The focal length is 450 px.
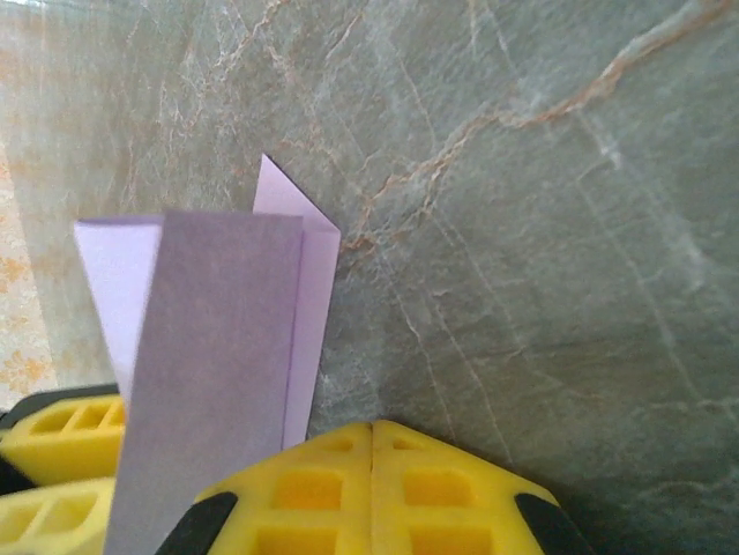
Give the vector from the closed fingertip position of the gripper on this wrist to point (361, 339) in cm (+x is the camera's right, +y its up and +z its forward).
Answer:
(-0.3, 2.2, 0.1)

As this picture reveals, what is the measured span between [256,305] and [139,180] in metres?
0.127

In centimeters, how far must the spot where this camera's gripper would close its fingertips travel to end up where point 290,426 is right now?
3.2

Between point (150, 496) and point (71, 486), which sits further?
point (71, 486)

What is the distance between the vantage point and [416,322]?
3.21 inches

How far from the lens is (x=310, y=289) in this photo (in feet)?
0.345

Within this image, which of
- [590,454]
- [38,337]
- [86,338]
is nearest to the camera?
[590,454]

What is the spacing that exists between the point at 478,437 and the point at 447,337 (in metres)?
0.018

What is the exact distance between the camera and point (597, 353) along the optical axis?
2.29 inches

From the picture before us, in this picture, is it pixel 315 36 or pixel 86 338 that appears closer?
pixel 315 36

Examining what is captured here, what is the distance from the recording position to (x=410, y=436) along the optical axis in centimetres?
8.3

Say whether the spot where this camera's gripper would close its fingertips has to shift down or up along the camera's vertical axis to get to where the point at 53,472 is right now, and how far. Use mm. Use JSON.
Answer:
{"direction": "down", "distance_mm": 24}

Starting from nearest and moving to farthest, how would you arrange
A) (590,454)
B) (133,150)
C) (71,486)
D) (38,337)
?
1. (590,454)
2. (71,486)
3. (133,150)
4. (38,337)

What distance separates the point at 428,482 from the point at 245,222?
5.6cm

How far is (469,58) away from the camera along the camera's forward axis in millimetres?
65

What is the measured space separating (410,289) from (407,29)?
4.3cm

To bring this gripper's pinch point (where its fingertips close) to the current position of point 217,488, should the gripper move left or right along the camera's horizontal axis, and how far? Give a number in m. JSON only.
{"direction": "left", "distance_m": 0.023}

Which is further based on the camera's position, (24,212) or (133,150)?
(24,212)

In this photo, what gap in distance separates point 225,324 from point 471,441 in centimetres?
5.1

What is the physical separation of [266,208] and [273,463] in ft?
0.207

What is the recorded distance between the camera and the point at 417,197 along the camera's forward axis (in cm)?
7.7

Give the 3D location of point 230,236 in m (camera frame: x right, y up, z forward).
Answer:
(-0.027, 0.007, 0.084)

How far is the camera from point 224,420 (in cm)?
9.5

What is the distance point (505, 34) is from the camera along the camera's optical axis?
60mm

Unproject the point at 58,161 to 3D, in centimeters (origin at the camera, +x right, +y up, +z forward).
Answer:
(-22.5, 8.0, 31.8)

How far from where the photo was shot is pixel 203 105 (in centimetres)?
13.1

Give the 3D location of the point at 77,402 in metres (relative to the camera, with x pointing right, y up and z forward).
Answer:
(-0.095, -0.042, 0.144)
